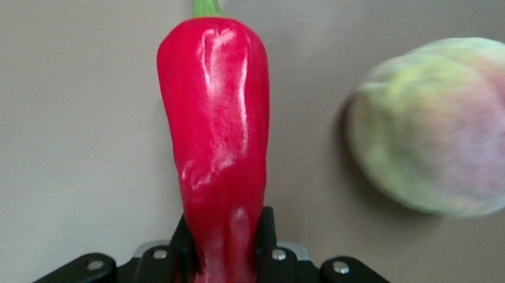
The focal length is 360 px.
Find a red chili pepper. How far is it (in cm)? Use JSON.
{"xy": [211, 59], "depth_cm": 13.2}
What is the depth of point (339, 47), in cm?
18.3
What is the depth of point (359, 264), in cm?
11.2
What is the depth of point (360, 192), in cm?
18.6
